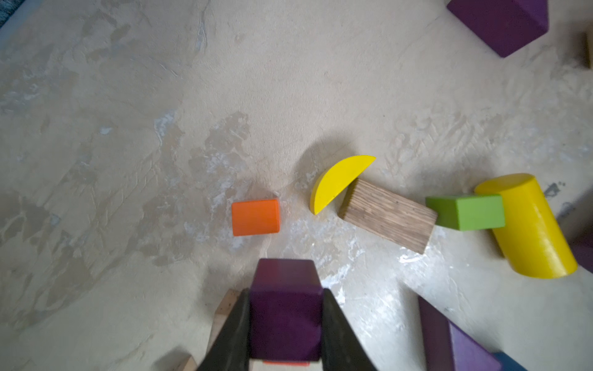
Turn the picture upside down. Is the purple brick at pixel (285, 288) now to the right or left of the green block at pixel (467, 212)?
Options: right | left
right
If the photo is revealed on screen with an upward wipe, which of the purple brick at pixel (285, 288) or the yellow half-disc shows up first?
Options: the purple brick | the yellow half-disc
the purple brick
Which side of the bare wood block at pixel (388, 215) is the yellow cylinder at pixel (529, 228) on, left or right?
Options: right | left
right
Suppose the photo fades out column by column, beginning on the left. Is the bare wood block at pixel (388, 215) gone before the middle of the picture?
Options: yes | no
no
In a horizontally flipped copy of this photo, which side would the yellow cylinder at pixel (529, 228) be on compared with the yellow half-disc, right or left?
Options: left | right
left
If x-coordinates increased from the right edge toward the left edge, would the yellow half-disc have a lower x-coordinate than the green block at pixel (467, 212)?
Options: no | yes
no
